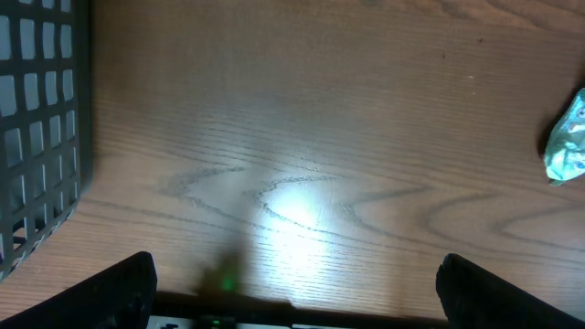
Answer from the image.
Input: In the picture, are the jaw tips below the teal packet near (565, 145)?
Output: Yes.
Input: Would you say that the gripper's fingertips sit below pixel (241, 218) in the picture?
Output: Yes.
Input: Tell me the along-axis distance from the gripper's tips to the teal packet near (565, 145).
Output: Around 20.8 cm.
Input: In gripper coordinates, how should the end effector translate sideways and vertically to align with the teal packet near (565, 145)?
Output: Right by 27.6 cm, then down by 4.2 cm.
